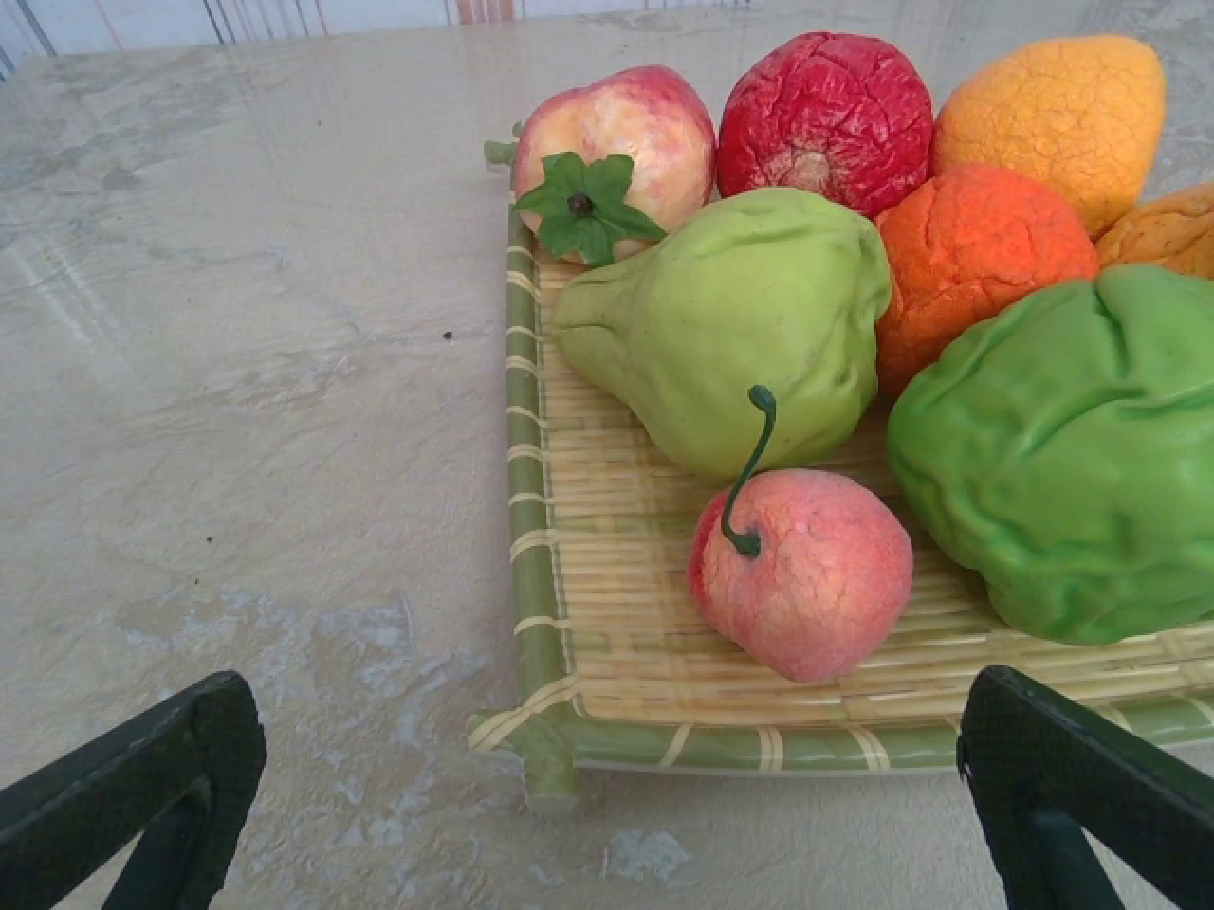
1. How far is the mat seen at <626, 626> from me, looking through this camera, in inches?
6.2
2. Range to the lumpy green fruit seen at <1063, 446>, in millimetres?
121
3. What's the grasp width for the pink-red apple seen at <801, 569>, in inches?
1.6
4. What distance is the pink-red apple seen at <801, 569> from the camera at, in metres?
0.132
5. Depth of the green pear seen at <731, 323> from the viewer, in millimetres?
144
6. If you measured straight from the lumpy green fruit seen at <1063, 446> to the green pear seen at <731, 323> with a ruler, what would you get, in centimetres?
6.1
